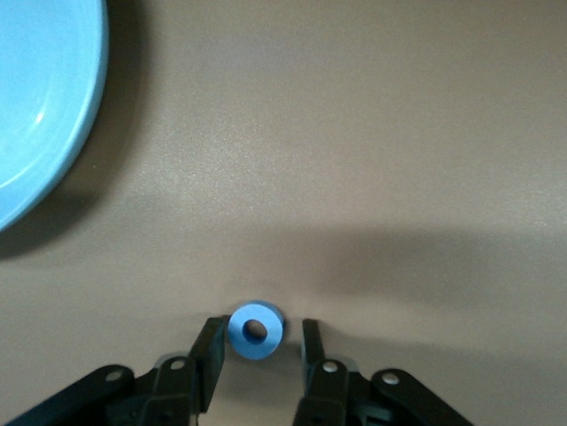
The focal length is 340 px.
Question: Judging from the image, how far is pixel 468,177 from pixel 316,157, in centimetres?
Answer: 6.6

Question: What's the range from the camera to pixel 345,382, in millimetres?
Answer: 109

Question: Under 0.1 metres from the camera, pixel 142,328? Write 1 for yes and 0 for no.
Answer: 0

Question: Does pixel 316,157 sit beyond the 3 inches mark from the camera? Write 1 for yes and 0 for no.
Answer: 1

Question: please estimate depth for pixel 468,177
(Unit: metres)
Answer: 0.148

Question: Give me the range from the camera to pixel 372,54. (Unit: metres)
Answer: 0.151

